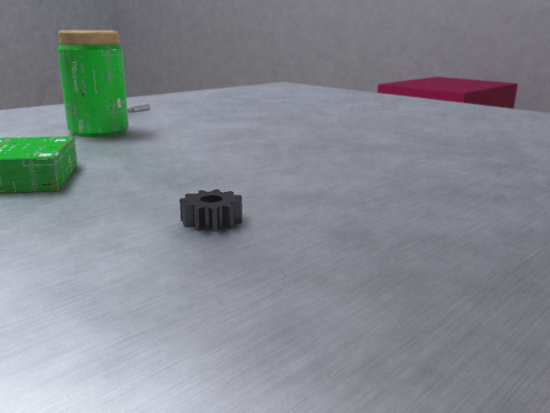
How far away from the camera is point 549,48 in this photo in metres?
2.560

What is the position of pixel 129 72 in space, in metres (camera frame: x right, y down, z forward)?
(-1.236, -1.134, 4.419)

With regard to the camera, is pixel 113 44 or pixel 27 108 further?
pixel 27 108

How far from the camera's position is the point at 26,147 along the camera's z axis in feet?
1.496

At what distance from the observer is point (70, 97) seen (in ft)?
2.036

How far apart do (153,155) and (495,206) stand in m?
0.339

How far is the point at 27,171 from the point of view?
1.391 ft

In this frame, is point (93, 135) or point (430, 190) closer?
point (430, 190)

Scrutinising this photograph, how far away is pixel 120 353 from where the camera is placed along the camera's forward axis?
0.733 feet

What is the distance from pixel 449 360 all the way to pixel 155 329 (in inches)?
5.18

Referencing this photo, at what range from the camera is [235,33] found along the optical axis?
366.0 cm

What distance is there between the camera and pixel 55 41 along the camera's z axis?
393.5cm

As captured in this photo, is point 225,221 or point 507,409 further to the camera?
point 225,221

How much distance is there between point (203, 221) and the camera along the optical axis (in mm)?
355

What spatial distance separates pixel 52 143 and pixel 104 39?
0.191 metres

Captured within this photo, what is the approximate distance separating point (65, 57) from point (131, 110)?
0.663ft

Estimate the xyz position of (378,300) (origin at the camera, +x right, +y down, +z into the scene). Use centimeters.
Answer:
(5.3, 4.8, 26.8)
